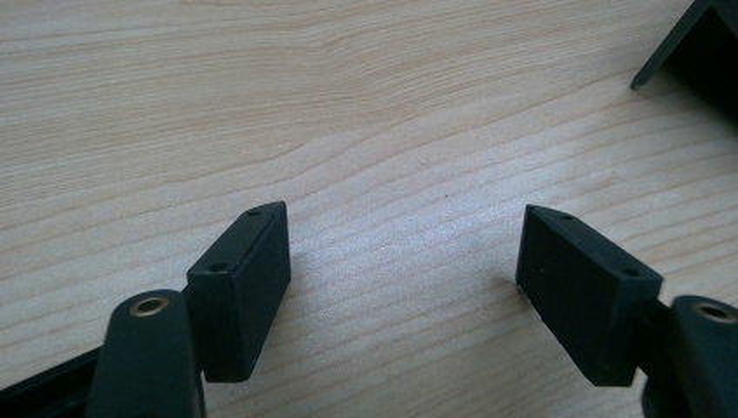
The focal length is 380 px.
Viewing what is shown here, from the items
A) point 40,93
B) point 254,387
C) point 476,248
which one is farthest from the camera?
point 40,93

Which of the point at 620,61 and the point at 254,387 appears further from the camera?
the point at 620,61

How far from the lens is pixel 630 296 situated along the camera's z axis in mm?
62

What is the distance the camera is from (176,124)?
13.5 cm

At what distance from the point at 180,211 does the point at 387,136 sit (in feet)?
0.239

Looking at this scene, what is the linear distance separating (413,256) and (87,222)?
0.100 meters

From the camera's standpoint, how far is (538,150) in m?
0.134

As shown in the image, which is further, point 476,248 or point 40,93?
point 40,93

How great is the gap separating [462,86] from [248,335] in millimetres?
122

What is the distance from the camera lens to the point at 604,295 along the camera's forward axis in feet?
0.214

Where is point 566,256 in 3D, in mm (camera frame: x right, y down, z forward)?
(40, 10, 76)

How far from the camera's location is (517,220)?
4.72 inches

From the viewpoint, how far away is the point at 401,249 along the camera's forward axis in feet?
0.373

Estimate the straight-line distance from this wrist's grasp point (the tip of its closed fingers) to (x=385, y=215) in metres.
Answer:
0.009

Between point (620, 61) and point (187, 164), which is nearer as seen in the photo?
point (187, 164)

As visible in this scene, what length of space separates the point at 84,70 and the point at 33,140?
35 mm

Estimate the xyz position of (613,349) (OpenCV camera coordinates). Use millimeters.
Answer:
(43, 24, 66)

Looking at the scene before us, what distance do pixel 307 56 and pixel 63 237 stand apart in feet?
0.346

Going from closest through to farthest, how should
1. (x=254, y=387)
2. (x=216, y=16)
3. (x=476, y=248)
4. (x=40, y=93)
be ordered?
(x=254, y=387), (x=476, y=248), (x=40, y=93), (x=216, y=16)

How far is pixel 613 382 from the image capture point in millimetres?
68

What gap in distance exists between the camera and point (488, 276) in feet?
0.363

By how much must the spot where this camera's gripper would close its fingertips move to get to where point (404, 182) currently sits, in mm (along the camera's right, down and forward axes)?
(2, -17, 12)

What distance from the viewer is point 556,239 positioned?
7.9 cm

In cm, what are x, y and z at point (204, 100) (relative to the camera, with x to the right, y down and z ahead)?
(-6.2, -4.1, 14.1)

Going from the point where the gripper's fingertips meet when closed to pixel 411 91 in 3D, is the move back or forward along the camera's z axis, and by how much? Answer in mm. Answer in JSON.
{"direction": "forward", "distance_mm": 33}

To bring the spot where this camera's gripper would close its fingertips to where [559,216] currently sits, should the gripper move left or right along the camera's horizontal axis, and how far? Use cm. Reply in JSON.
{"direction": "right", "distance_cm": 3.4}

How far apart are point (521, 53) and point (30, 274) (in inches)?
7.44
